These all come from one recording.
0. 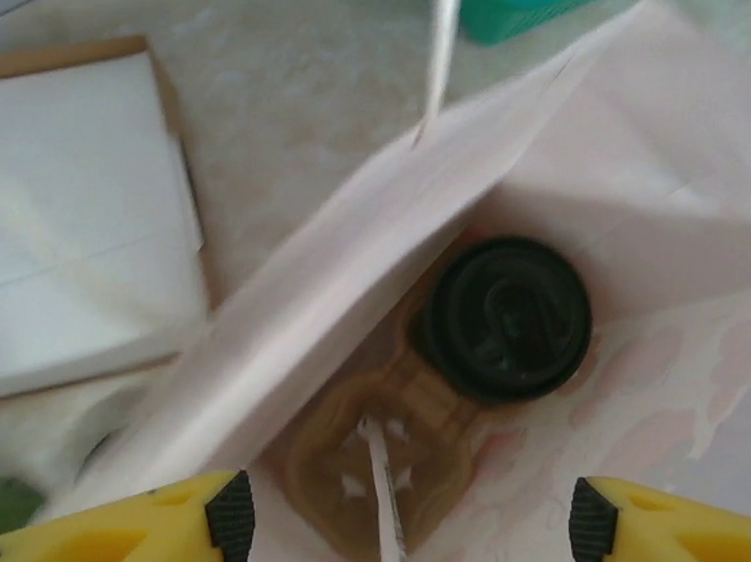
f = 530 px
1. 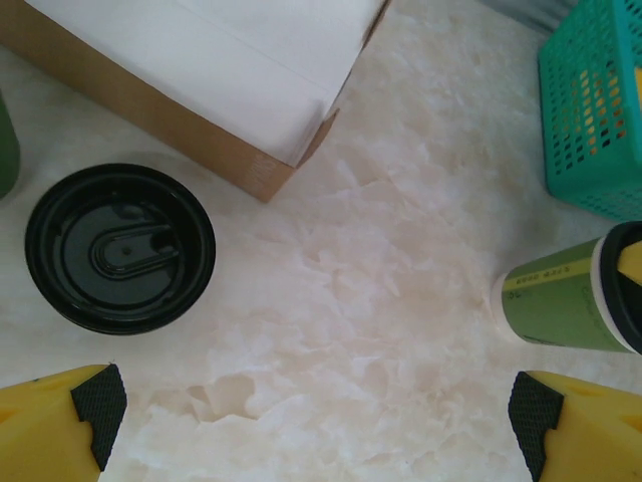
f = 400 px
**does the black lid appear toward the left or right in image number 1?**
left

